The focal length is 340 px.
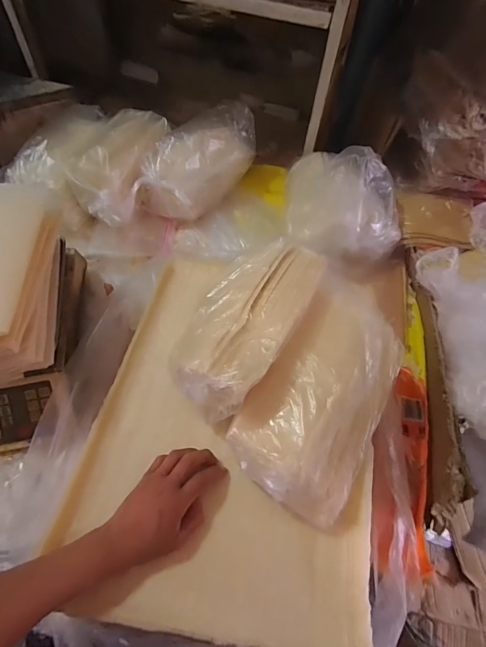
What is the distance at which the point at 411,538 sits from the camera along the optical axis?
16.88 inches

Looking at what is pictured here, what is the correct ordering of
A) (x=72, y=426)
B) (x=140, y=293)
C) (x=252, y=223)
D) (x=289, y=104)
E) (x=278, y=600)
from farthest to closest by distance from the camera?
(x=289, y=104) → (x=252, y=223) → (x=140, y=293) → (x=72, y=426) → (x=278, y=600)

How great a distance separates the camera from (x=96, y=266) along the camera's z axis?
663 millimetres

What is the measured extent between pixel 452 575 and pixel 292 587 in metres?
0.605

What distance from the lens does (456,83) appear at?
2.214 ft

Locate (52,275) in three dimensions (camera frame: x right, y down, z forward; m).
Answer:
(-0.283, -0.072, 0.512)

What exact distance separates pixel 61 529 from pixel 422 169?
95.2cm

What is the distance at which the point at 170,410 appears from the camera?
1.627 feet

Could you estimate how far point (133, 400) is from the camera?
1.608 ft

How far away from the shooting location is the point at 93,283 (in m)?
0.648

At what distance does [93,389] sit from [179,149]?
506 mm

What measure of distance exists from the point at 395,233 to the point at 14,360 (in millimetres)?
697

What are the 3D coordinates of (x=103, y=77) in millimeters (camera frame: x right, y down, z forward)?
(-470, -830, 1121)

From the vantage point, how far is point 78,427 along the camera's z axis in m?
0.488

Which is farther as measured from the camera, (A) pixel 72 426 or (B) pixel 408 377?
(B) pixel 408 377

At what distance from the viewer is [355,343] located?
17.86 inches

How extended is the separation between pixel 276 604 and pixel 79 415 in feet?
1.099

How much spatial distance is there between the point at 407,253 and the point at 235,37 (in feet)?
2.884

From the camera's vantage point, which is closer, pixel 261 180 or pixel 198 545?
pixel 198 545

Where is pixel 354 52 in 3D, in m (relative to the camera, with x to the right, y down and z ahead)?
(0.354, -0.861, 1.031)

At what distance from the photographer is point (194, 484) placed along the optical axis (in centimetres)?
40.4

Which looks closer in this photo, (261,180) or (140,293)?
(140,293)

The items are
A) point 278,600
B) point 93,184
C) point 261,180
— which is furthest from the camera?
point 261,180
